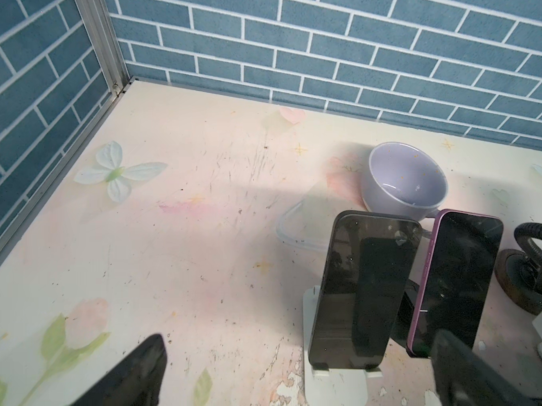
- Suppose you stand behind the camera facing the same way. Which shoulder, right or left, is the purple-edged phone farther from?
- Left.
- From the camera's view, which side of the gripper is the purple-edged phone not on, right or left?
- Left.
